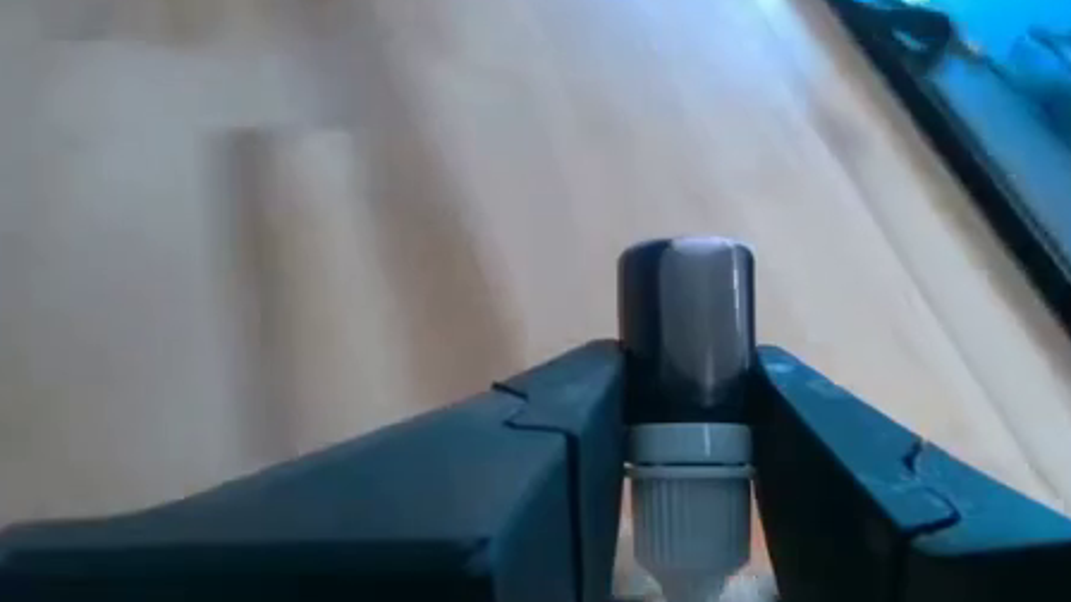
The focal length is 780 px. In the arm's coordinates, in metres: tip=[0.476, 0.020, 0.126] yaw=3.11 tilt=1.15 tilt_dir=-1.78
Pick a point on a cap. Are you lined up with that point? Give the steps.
Cap: at (692, 299)
Where the gripper would land, going straight down: (696, 374)
Offset right in the picture ≈ -0.006 m
Offset up in the picture ≈ 0.004 m
Picture right, in the arm's axes = (cos(yaw), sin(yaw)) = (cos(3.11), sin(3.11)) = (-1.000, 0.032)
Picture up, in the arm's axes = (-sin(yaw), cos(yaw)) = (-0.032, -1.000)
Move = offset right × picture right + offset up × picture up = -0.006 × (-1.000, 0.032) + 0.004 × (-0.032, -1.000) = (0.006, -0.004) m
New position = tip + move = (0.476, 0.020) + (0.006, -0.004) = (0.482, 0.016) m
Distance to move = √(0.006² + (-0.004)²) = 0.007 m
Lined up (within 0.02 m)? 0.007 < 0.02, so yes
